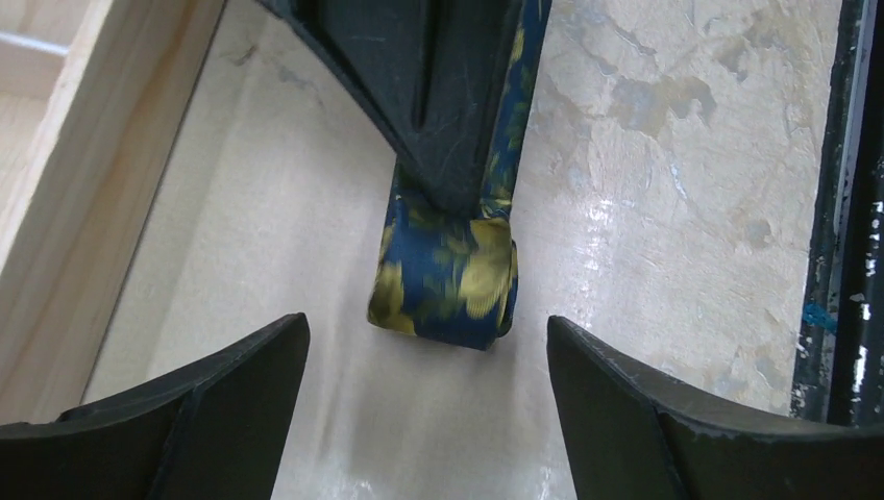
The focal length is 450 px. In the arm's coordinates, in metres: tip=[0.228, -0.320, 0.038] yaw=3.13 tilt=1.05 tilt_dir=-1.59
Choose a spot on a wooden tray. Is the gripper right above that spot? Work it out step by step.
Wooden tray: pixel (102, 57)
Where the gripper would land: (425, 326)
Gap right in the image ≈ -0.103 m
Gap up in the image ≈ 0.081 m
Image right, in the arm's axes = (cos(yaw), sin(yaw)) = (cos(3.13), sin(3.13)) = (-1.000, 0.012)
Image up, in the arm's axes = (-sin(yaw), cos(yaw)) = (-0.012, -1.000)
Move = gap right · image right + gap up · image up = -0.103 · (-1.000, 0.012) + 0.081 · (-0.012, -1.000) = (0.102, -0.082) m
New position = tip + move = (0.228, -0.320) + (0.102, -0.082) = (0.330, -0.402) m
Length of the move = √(0.102² + (-0.082)²) = 0.131 m
Lined up (within 0.02 m)? 0.131 ≥ 0.02, so no
